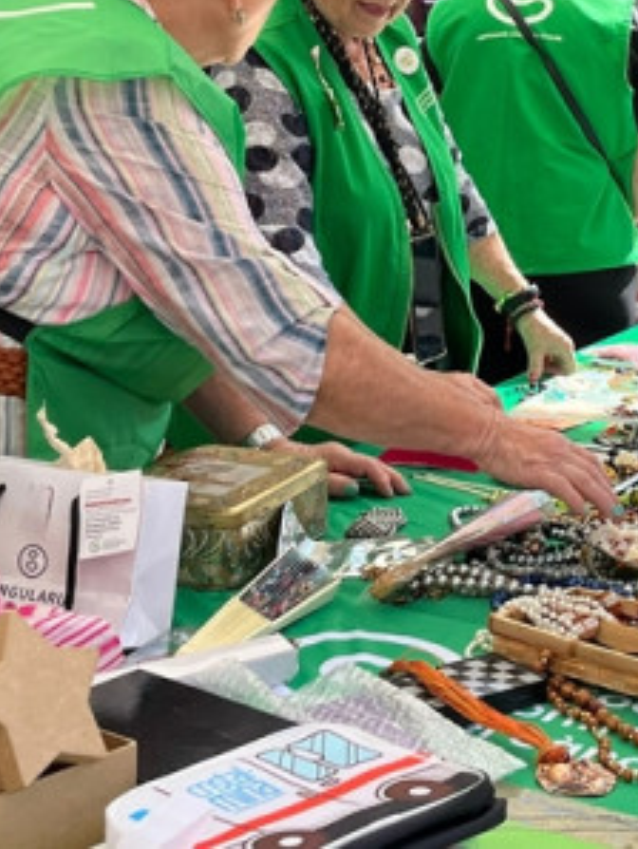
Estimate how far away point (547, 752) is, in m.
1.481
